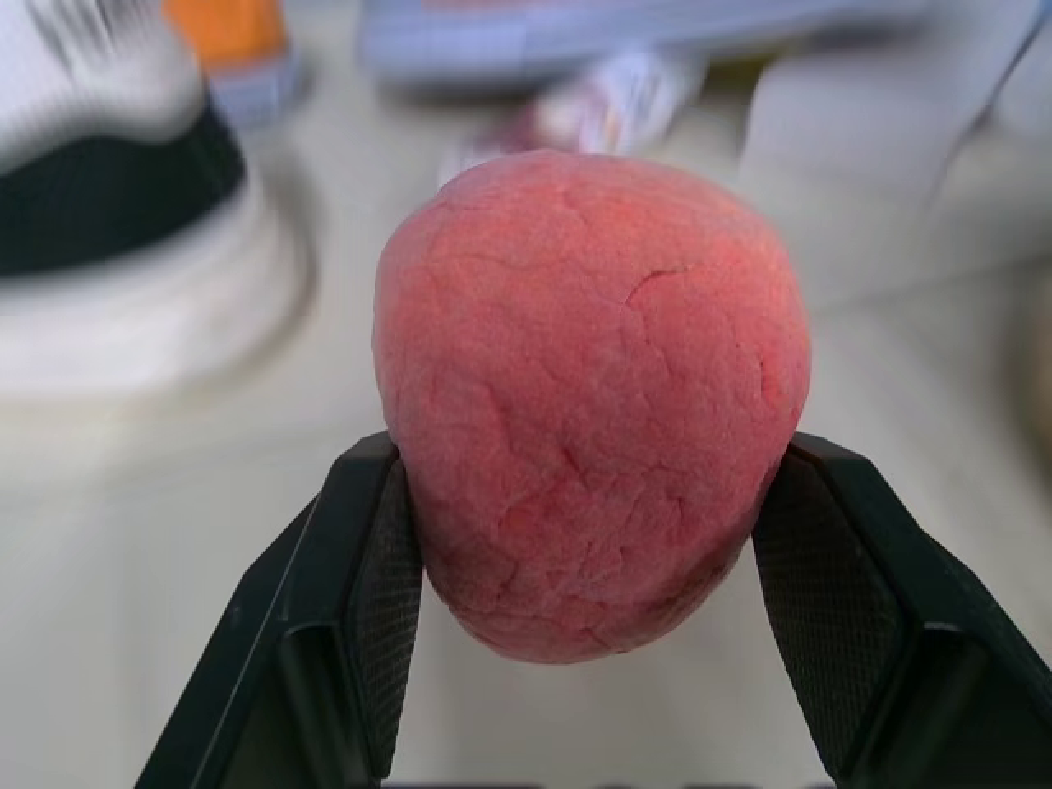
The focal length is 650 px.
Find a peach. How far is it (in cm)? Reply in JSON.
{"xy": [592, 403], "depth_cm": 7.2}
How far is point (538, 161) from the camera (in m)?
0.081
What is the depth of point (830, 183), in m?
0.255
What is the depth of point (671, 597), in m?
0.082
